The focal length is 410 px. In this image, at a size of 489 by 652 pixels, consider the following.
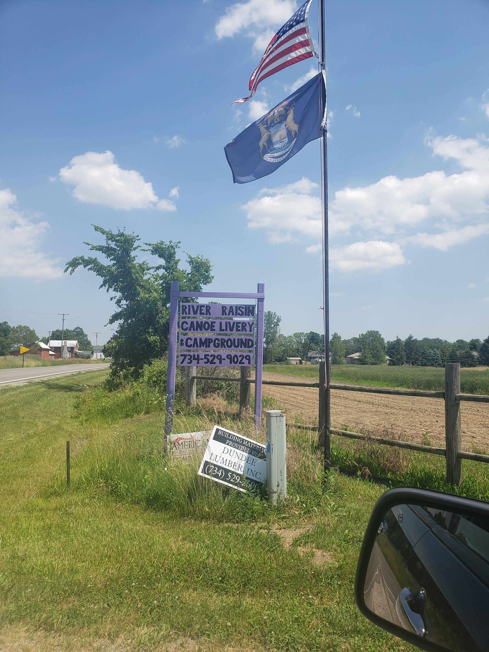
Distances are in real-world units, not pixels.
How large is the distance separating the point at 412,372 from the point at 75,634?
5537cm

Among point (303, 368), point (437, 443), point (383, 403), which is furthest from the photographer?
point (303, 368)

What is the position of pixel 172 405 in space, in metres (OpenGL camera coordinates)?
(-1.20, -1.33, -6.93)

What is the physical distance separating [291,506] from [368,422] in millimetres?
8409

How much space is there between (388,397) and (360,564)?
24.9 metres

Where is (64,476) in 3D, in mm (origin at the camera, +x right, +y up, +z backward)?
(-2676, -2236, -6133)

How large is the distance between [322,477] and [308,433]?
1599mm

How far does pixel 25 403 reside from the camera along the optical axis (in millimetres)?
15125

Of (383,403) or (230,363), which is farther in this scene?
(383,403)

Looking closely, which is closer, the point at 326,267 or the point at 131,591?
the point at 131,591

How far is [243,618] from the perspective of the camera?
9.40 feet

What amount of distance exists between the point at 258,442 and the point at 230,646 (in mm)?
3148

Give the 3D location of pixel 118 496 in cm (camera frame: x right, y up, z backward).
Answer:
(-163, -220, -534)

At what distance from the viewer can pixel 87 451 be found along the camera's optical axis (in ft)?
24.1

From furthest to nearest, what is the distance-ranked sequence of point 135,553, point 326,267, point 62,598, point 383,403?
point 383,403 → point 326,267 → point 135,553 → point 62,598

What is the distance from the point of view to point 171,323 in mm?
7086

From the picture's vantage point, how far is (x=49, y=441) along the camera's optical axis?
29.6 feet

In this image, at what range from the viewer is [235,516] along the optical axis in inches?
177

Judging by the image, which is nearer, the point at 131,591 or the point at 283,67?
the point at 131,591

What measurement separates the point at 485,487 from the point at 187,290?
53.4 ft

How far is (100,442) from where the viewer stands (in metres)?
7.27

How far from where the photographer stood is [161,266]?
20.3 meters

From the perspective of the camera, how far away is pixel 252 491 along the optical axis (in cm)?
489
